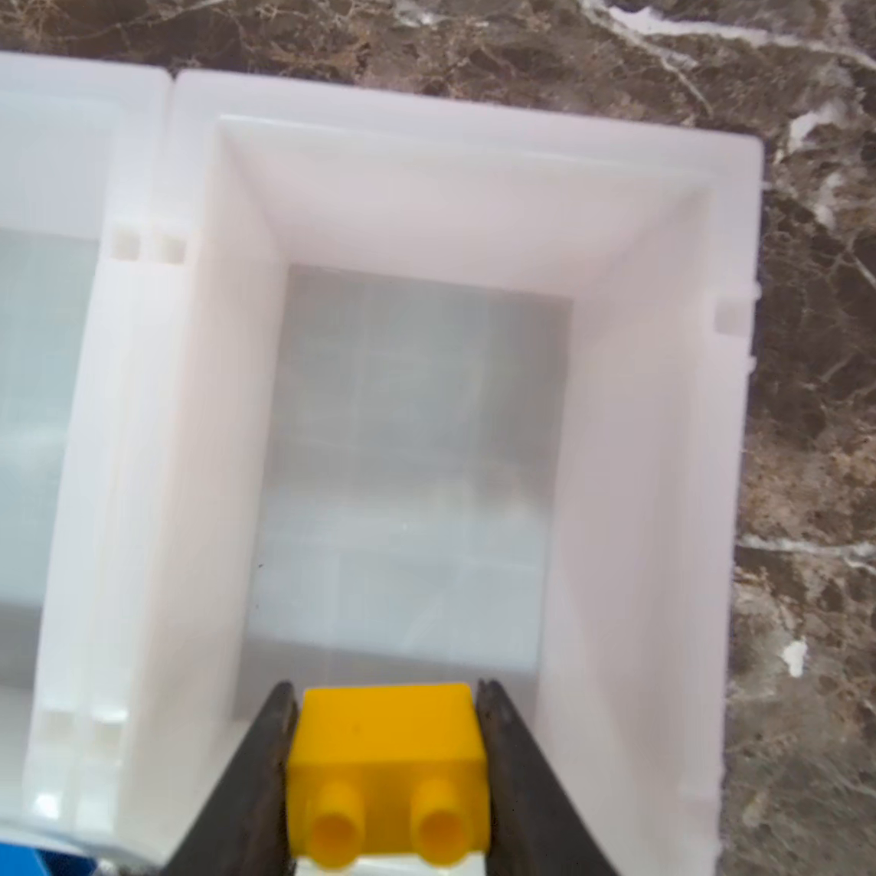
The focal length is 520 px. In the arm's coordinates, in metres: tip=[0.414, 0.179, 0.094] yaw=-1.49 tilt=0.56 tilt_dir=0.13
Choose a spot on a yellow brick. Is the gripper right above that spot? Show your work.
Yellow brick: pixel (390, 753)
Where the gripper would land: (379, 712)
Gap right in the picture ≈ 0.002 m
Gap up in the picture ≈ 0.005 m (measured parallel to the ground, though from here the point appears below the landing spot)
Picture right, in the arm's axes = (cos(yaw), sin(yaw)) = (cos(-1.49), sin(-1.49)) = (0.081, -0.997)
Picture up, in the arm's axes = (-sin(yaw), cos(yaw)) = (0.997, 0.081)
Move = gap right × picture right + gap up × picture up = 0.002 × (0.081, -0.997) + 0.005 × (0.997, 0.081) = (0.005, -0.002) m
Target = tip + move = (0.414, 0.179) + (0.005, -0.002) = (0.419, 0.177) m
Length of the move = √(0.005² + (-0.002)²) = 0.005 m
Lined up (within 0.02 m)? 0.005 < 0.02, so yes
